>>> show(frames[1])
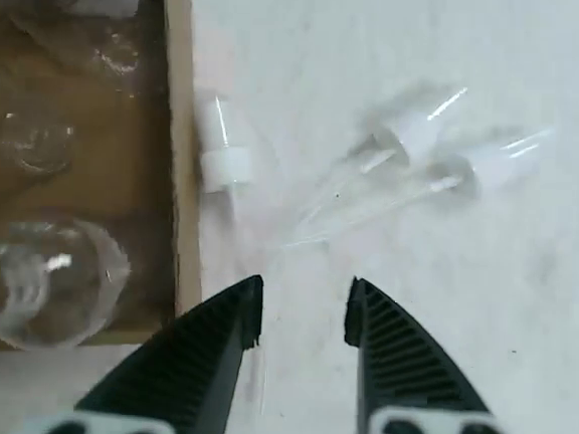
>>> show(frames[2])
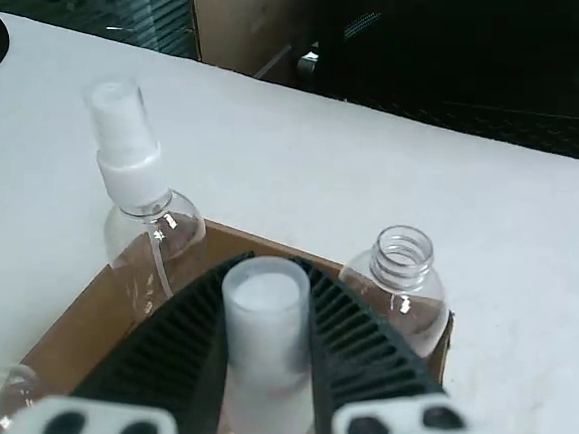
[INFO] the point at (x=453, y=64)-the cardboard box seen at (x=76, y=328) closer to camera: The cardboard box seen at (x=76, y=328).
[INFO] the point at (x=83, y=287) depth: 26.5 centimeters.
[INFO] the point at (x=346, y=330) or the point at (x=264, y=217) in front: The point at (x=346, y=330).
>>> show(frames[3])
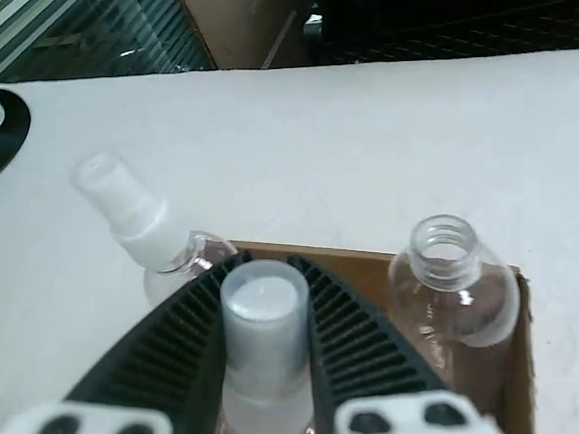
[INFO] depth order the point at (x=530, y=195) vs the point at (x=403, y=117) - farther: The point at (x=403, y=117).
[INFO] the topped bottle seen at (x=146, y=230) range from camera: 15.3 centimeters.
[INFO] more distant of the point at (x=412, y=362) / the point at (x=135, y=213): The point at (x=135, y=213).
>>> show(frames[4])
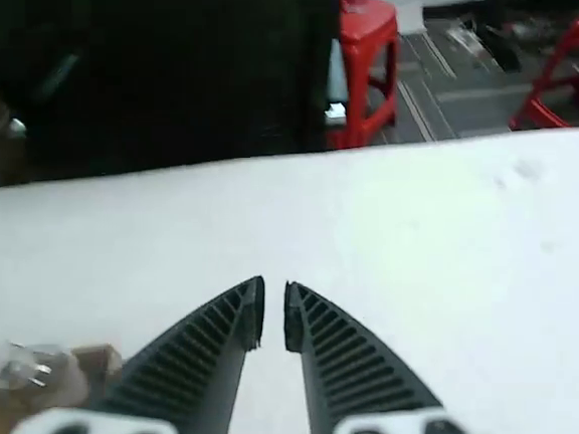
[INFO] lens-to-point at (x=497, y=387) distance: 30.6 centimeters.
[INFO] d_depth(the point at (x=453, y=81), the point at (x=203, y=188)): 136.0 centimeters.
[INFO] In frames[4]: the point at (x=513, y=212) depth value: 40.5 centimeters.
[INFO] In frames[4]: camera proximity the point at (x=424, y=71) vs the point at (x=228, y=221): The point at (x=228, y=221).
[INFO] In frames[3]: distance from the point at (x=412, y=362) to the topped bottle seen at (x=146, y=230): 9.8 centimeters.
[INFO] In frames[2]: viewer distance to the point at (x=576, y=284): 28.9 centimeters.
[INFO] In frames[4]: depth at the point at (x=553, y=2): 210.3 centimeters.
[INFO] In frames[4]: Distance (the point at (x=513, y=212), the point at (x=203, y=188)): 28.3 centimeters.
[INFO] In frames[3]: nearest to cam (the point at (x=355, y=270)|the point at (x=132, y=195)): The point at (x=132, y=195).
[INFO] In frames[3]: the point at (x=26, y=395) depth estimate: 27.1 centimeters.
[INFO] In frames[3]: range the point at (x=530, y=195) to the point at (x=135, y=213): 23.7 centimeters.
